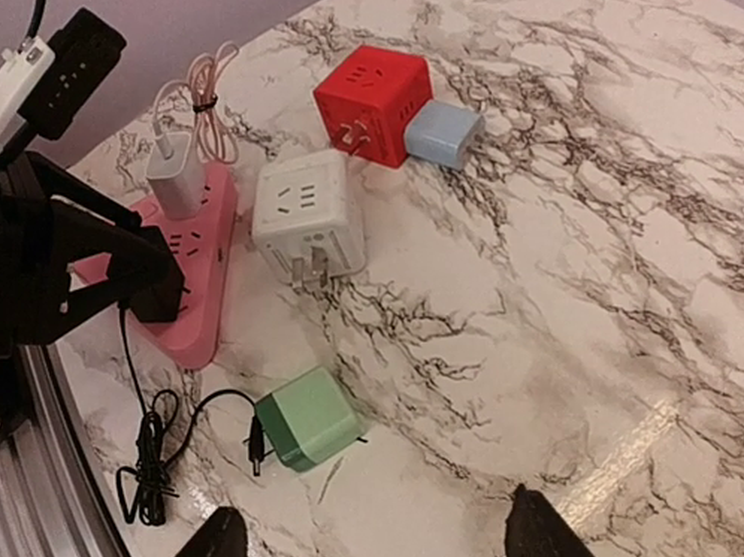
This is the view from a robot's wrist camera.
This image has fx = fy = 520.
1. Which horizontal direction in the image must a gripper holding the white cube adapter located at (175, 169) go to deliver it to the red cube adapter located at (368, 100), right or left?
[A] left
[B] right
[B] right
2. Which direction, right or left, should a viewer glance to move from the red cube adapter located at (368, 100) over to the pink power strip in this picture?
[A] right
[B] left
[B] left
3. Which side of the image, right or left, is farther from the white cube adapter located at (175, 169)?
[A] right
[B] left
[A] right
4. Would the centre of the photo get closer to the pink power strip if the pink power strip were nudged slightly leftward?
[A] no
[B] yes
[A] no
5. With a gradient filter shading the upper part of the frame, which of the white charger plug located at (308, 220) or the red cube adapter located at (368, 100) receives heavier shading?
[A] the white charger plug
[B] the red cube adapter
[B] the red cube adapter
